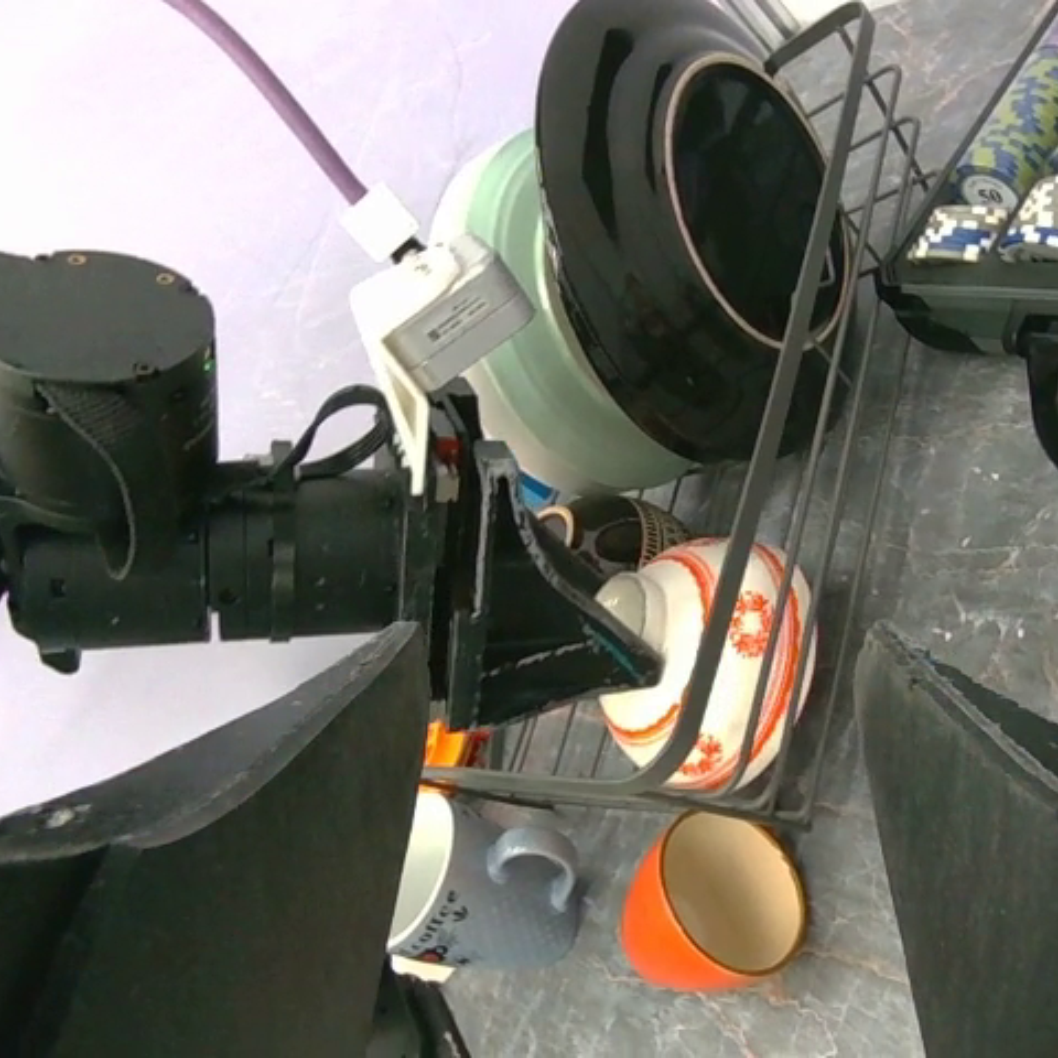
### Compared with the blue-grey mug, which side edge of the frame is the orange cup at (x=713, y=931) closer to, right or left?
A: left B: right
B: right

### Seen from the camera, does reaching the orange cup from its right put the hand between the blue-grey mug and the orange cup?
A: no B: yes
A: no

